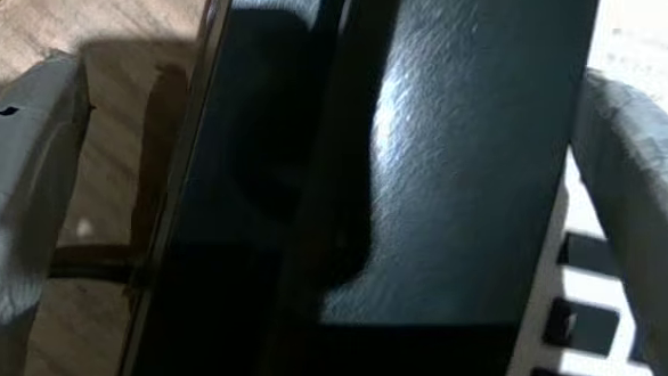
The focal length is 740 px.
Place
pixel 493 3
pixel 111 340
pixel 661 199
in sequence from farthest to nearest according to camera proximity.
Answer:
pixel 111 340
pixel 493 3
pixel 661 199

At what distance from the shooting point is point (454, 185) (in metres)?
0.121

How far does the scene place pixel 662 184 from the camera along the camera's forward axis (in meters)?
0.090

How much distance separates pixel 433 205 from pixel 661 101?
78 millimetres

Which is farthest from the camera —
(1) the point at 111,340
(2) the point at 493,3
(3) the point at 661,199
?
(1) the point at 111,340

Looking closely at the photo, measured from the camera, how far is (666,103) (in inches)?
6.67

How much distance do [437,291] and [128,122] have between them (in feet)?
0.307

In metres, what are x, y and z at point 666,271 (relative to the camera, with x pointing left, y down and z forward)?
(-0.036, 0.009, 0.086)

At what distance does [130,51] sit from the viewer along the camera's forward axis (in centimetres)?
17.8

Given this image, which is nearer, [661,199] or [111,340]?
[661,199]

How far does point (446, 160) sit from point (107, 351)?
0.103 metres

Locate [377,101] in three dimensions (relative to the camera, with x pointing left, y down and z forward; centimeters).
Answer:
(-0.7, -1.3, 11.5)

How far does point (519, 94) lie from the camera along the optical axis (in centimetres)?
12.2

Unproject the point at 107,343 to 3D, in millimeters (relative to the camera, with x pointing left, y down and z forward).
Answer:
(55, 37, 179)

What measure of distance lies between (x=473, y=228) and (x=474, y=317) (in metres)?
0.014

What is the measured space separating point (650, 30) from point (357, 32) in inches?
3.23

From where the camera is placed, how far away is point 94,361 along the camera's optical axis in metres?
0.179

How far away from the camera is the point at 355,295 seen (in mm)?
118

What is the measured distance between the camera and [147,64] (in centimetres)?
17.9

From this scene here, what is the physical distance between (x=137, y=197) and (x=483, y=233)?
0.092 meters

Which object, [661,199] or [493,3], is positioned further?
[493,3]

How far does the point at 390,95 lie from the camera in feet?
0.380
